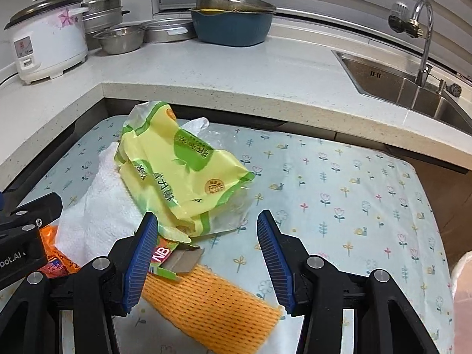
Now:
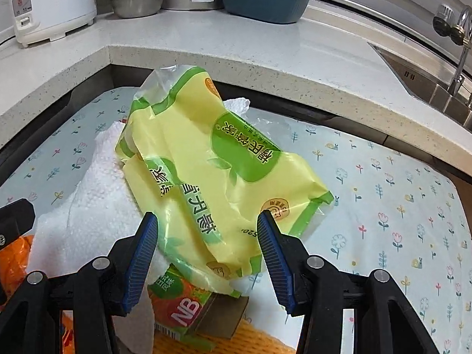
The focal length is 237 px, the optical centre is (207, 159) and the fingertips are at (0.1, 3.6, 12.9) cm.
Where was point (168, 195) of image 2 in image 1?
[146, 181]
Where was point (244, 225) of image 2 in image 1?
[195, 197]
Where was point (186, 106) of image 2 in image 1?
[157, 128]
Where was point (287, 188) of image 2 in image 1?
[221, 172]
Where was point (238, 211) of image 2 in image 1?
[191, 189]
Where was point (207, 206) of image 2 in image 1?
[169, 184]
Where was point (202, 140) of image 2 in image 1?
[168, 148]
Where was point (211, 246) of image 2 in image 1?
[172, 208]
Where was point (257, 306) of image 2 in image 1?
[209, 253]
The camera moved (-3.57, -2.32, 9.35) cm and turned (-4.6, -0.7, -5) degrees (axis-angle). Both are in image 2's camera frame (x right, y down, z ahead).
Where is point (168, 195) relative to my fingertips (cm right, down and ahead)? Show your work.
In image 1: (146, 181)
Lens distortion: small
Corrected for the turn = (146, 181) rotated by (4.6, 0.7, 5) degrees = (148, 157)
Parallax in y = 157 - 195 = -38 px
Pixels from centre = 157 - 159 = -2 px
Depth = (focal length * move down - pixels from centre * move ahead) / parallax = (237 * (-2.32) - (-2) * 9.35) / (-38) = (-549.84 - (-18.7)) / (-38) = -531.14 / (-38) = 14.0 cm
Right of the camera = (x - centre x) * depth / focal length = (168 - 207) * 14.0 / 237 = -2.3 cm
Down from the camera = (y - centre y) * depth / focal length = (195 - 159) * 14.0 / 237 = 2.1 cm
Offset = (right, down, depth) - fingertips = (-2.3, 2.1, 14.0) - (0.1, 3.6, 12.9) = (-2.4, -1.5, 1.1) cm
Would the fingertips close on that exact spot? maybe
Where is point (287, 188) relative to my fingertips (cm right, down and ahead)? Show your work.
In image 1: (221, 172)
Lens distortion: too large to triangulate
Depth ~ 14.4 cm
Right of the camera ~ 5.1 cm
Down from the camera ~ 1.8 cm
Offset = (right, down, depth) - fingertips = (5.1, 1.8, 14.4) - (0.1, 3.6, 12.9) = (5.0, -1.8, 1.5) cm
Would the fingertips close on that exact spot? no
